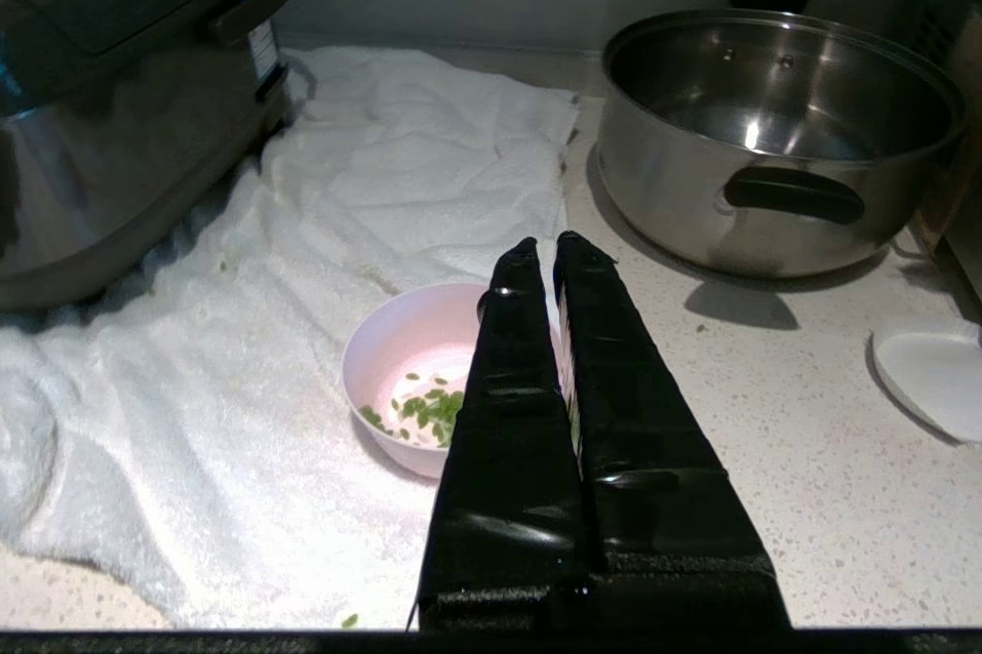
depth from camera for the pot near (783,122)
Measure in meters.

0.562 meters

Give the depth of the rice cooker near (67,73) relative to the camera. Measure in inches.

13.4 inches

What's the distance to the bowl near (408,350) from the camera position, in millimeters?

393 millimeters

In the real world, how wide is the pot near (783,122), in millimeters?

228 millimeters

